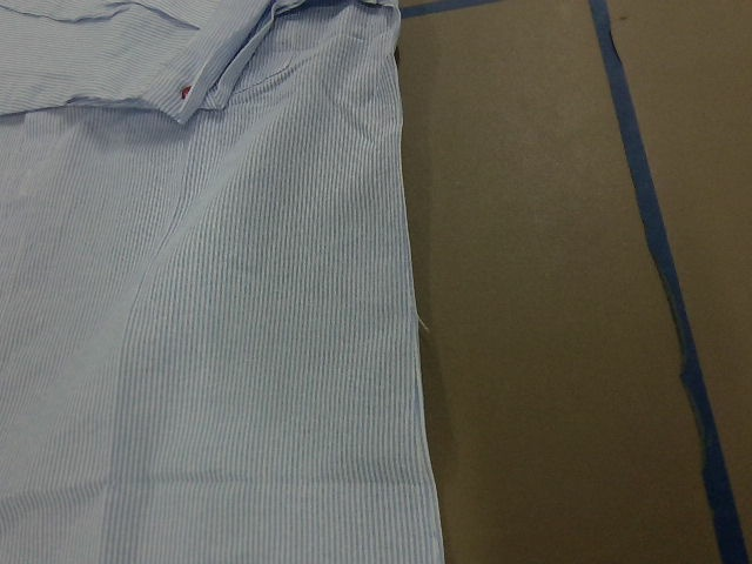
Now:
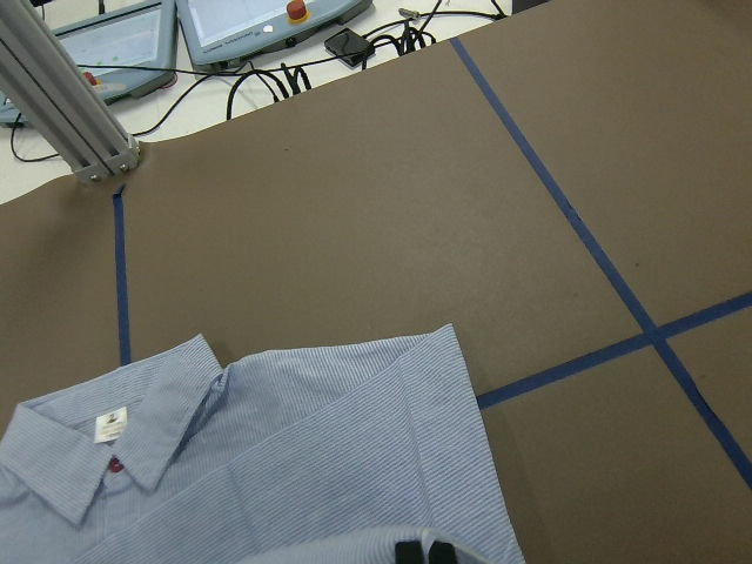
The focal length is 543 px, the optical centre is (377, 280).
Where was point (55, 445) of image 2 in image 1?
out of view
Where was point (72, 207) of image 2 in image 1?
out of view
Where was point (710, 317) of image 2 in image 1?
out of view
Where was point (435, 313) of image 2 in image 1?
out of view
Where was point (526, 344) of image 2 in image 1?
out of view
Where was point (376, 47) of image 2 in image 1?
out of view
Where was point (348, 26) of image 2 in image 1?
out of view
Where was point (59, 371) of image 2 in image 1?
out of view
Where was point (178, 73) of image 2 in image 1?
out of view
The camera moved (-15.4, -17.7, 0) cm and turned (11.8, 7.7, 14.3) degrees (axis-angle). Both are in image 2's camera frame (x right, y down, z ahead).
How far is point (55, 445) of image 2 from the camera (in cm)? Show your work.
In image 1: out of view, so can't triangulate
Estimated depth ~ 42.6 cm
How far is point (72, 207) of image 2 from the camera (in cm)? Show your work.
In image 1: out of view, so can't triangulate
Estimated depth ~ 57.6 cm
